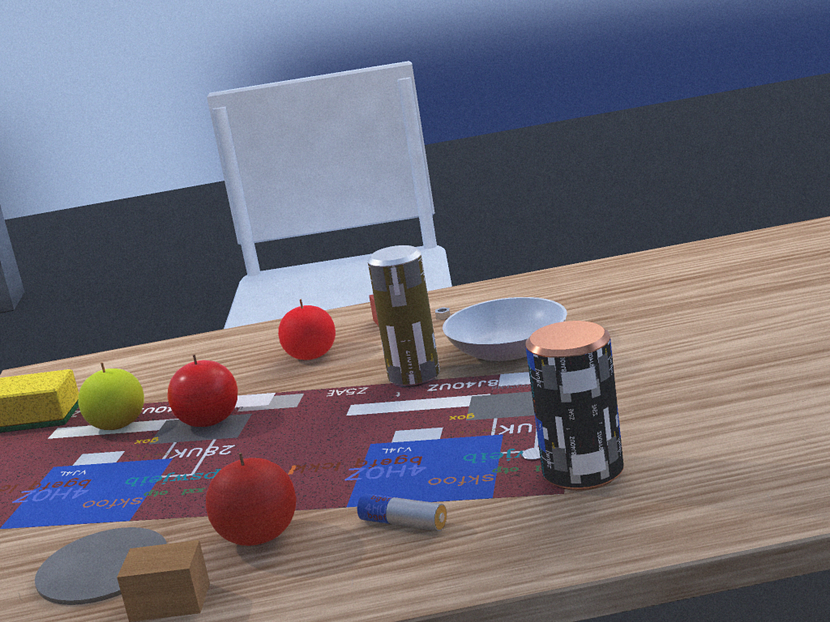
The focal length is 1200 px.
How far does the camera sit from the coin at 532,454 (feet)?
3 ft or so.
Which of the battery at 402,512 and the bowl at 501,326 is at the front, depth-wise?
Going with the battery.
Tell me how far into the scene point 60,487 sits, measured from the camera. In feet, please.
About 4 ft.
